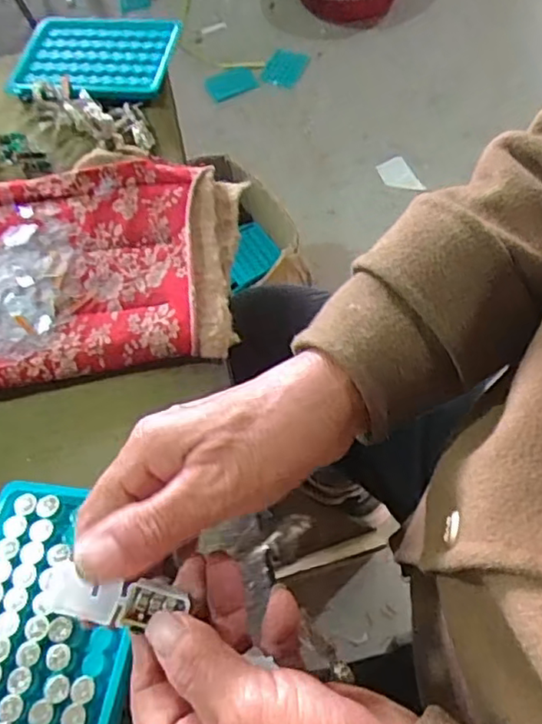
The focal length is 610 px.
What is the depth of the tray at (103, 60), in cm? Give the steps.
Opposite edges: (19, 55), (171, 60)
Physical size ~ 12.9 cm
Apparent size = sqrt((171 - 19)**2 + (60 - 55)**2) = 152 px
Depth = focal length * physical size / apparent size = 610 * 12.9 / 152 = 51.8 cm
